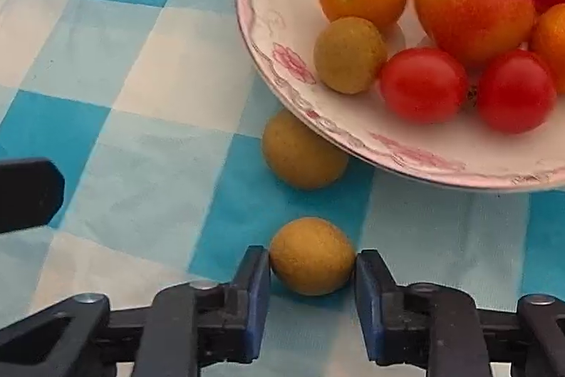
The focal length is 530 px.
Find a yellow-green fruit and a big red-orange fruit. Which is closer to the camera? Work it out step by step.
Yellow-green fruit: pixel (310, 252), depth ~ 13.8 cm
Big red-orange fruit: pixel (472, 1), depth ~ 16.9 cm
Compare the depths: 13.8 < 16.9
Closer to the camera: yellow-green fruit
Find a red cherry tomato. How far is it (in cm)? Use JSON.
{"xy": [516, 85], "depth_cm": 16.4}
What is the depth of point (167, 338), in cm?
7.6
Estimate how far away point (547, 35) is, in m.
0.171
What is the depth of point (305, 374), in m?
0.157
